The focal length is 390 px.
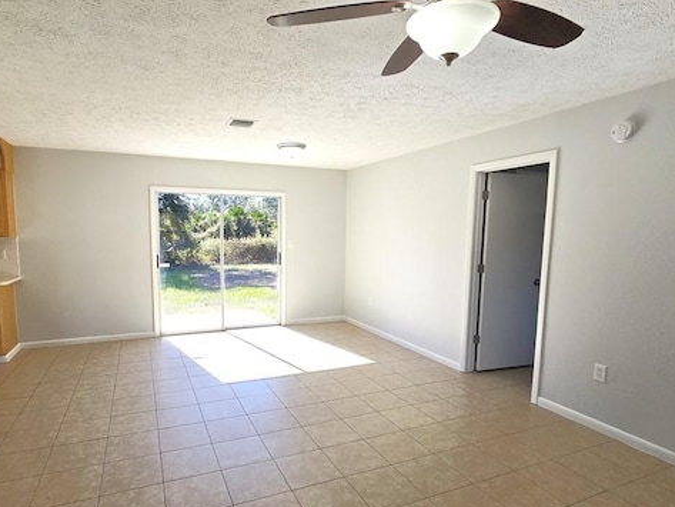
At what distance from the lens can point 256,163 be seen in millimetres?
5298

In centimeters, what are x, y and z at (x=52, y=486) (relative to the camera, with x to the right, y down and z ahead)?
(-157, 128, 193)

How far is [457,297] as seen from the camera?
13.4 ft

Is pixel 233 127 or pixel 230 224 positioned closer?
pixel 233 127

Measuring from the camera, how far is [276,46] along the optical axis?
199cm

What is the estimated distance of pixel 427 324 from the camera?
447cm

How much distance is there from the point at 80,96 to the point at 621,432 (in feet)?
14.3

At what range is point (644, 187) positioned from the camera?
270cm

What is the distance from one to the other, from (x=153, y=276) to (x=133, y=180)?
1.20 meters

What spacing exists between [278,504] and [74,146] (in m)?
4.19

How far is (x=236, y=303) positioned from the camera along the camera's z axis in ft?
18.0

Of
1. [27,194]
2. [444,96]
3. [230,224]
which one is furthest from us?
[230,224]

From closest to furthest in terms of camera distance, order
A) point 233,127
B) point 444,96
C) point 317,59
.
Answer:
1. point 317,59
2. point 444,96
3. point 233,127

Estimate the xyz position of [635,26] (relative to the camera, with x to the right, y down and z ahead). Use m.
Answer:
(1.31, -1.00, 1.93)

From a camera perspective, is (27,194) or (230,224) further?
(230,224)

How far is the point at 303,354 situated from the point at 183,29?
11.2ft

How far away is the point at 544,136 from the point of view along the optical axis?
130 inches

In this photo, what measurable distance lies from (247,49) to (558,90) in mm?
2019

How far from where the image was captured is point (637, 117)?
2.75 m

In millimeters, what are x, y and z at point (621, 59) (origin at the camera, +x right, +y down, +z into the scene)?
(1479, -1017, 2278)

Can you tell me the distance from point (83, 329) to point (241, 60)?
3.96 meters

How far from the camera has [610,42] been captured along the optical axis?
208cm

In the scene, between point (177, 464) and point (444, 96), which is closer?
point (177, 464)
